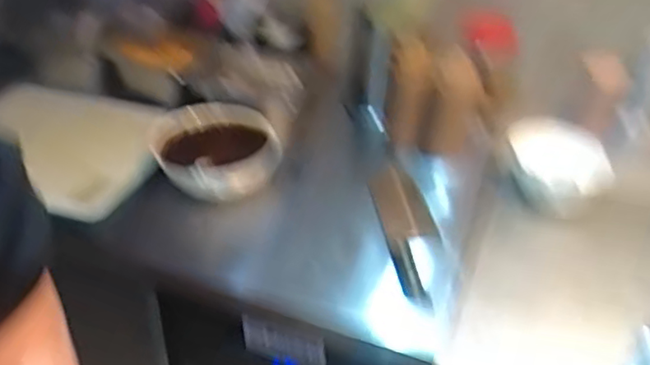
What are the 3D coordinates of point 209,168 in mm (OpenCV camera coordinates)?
(-169, -21, 922)

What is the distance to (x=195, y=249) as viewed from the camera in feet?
2.783

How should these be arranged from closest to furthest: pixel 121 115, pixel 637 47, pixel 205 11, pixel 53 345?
pixel 53 345
pixel 121 115
pixel 637 47
pixel 205 11

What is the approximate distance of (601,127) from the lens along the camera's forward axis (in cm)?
106.0

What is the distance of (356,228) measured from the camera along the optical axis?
833mm

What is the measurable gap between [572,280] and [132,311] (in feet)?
1.980

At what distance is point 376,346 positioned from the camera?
0.718 m

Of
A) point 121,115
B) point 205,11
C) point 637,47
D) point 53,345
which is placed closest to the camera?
point 53,345

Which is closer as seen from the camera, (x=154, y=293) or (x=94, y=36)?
(x=154, y=293)

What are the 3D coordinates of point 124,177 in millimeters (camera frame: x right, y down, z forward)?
(-297, -7, 934)

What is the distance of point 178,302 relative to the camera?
83.5cm

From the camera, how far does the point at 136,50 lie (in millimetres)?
1125

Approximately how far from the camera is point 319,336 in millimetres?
760

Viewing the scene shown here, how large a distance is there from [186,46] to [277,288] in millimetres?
540

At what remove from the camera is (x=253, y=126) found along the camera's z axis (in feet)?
3.122

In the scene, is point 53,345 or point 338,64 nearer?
point 53,345

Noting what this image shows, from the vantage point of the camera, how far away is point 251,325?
0.814 metres

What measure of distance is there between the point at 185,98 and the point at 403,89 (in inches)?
14.93

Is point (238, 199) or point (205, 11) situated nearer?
point (238, 199)

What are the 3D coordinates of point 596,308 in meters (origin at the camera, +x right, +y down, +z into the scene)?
(0.359, 0.167, 0.832)

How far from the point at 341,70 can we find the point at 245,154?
431mm

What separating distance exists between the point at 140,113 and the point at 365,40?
43.6 cm

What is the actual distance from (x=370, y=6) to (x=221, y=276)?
56.3 cm
